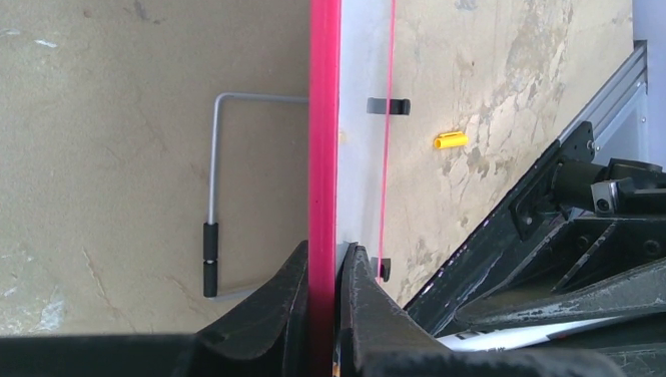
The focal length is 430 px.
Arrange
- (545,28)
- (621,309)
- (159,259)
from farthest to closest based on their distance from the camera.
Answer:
(545,28)
(159,259)
(621,309)

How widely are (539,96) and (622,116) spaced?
0.254 metres

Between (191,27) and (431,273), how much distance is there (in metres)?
0.352

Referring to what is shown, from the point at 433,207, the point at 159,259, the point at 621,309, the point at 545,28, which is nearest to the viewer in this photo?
the point at 621,309

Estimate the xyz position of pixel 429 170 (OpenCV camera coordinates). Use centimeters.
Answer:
(10.0, -1.8, 44.1)

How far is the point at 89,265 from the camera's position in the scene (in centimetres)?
27.6

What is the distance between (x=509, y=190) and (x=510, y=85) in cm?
13.3

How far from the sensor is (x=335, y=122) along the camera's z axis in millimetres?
93

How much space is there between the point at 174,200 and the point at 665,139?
0.829 meters

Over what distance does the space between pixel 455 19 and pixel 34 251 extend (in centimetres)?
38.7

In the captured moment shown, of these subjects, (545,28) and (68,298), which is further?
(545,28)

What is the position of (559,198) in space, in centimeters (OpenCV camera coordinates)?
(30.6, 1.3, 56.5)

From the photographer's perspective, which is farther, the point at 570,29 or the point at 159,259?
the point at 570,29

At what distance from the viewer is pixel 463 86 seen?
44.0cm

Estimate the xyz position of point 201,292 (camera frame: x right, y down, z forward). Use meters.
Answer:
(-0.097, 0.077, 0.325)

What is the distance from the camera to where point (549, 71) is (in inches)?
20.82

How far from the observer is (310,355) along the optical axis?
9.9 centimetres

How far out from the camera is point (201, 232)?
1.029 feet

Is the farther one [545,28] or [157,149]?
[545,28]

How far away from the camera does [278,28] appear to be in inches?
12.17

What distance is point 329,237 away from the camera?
0.100 metres

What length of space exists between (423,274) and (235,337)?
424mm

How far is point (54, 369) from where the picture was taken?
3.3 cm
